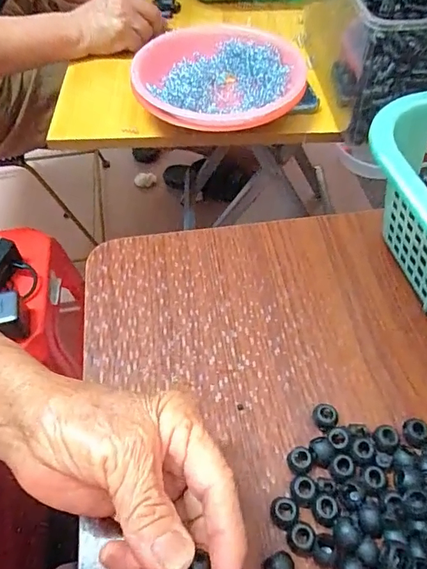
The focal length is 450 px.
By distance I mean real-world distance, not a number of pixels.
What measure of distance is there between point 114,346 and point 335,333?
0.527 ft

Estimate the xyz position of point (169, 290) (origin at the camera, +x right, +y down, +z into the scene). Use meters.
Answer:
(-0.035, 0.005, 0.352)

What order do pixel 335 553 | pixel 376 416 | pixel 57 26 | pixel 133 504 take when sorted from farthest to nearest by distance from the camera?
pixel 57 26 > pixel 376 416 > pixel 335 553 > pixel 133 504

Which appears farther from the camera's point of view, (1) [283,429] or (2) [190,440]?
(1) [283,429]

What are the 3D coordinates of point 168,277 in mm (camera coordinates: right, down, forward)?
(-36, -5, 360)

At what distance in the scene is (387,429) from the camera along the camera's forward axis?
0.28 m

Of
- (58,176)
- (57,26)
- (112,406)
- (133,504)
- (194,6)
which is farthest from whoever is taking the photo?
(58,176)

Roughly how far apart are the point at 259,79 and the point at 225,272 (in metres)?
0.29

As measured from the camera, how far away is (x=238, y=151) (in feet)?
3.58

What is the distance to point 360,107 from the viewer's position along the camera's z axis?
0.51m

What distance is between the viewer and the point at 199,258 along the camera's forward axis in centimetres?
37.1

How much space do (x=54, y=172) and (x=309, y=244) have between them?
3.502ft

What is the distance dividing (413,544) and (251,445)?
0.327 feet

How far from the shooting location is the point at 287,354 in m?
0.32

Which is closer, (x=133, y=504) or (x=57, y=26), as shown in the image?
(x=133, y=504)

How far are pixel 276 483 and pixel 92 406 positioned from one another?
0.13m

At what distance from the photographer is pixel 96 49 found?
0.61m

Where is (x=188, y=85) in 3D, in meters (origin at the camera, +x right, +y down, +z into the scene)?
(-0.029, -0.231, 0.525)

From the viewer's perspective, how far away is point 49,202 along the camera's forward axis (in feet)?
4.27

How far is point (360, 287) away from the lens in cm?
35.0

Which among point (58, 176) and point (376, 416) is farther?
point (58, 176)

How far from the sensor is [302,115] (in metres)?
0.55
